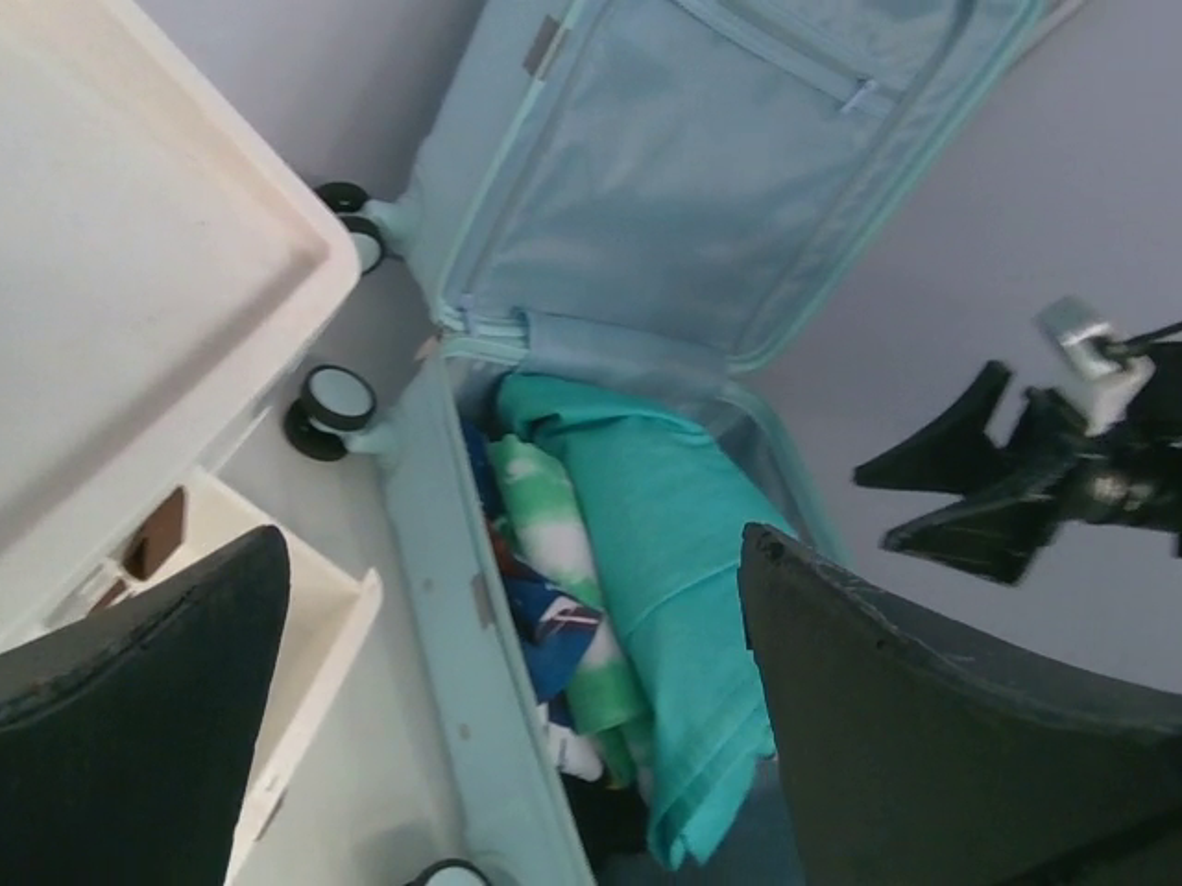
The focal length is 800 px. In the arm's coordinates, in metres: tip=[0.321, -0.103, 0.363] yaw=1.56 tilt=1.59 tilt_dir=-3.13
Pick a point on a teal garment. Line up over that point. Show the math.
Teal garment: at (658, 554)
Going straight down, the gripper lands at: (277, 733)
Gap right in the picture ≈ 0.245 m
Gap up in the picture ≈ 0.194 m
Picture right, in the arm's axes = (cos(yaw), sin(yaw)) = (cos(1.56), sin(1.56)) = (0.011, 1.000)
Picture up, in the arm's axes = (-sin(yaw), cos(yaw)) = (-1.000, 0.011)
Move = gap right · picture right + gap up · picture up = 0.245 · (0.011, 1.000) + 0.194 · (-1.000, 0.011) = (-0.191, 0.247) m
Target = tip + move = (0.321, -0.103) + (-0.191, 0.247) = (0.130, 0.144) m
Distance to move = √((-0.191)² + 0.247²) = 0.312 m
Lined up to begin with (within 0.02 m)? 0.312 ≥ 0.02, so no
